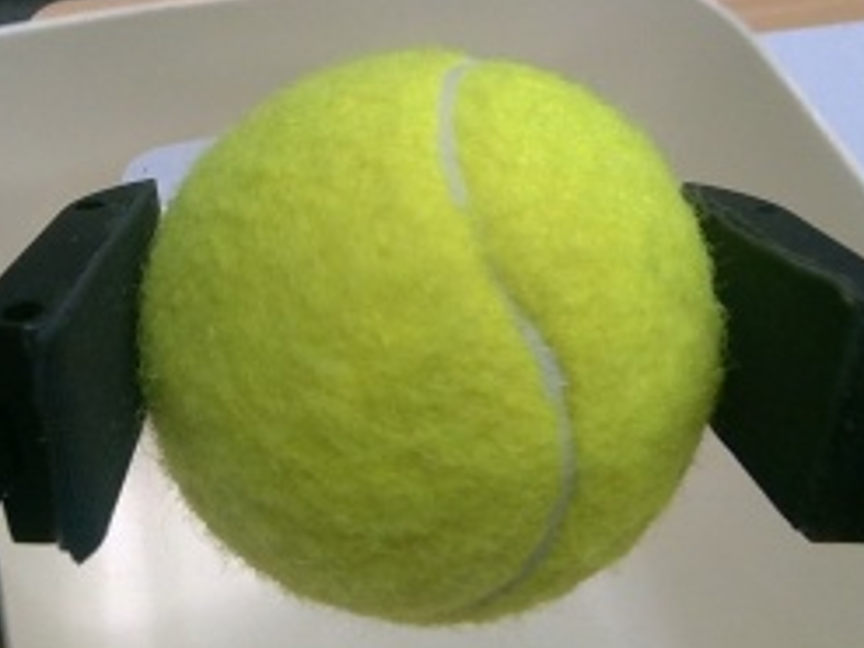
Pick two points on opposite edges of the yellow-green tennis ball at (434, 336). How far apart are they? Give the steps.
Actual size ≈ 6.9 cm
Edge pixels: (141, 336), (718, 336)
Size in the image = 718 − 141 = 577 px
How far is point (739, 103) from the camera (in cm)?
15.4
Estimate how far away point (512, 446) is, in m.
0.08
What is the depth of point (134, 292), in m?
0.10
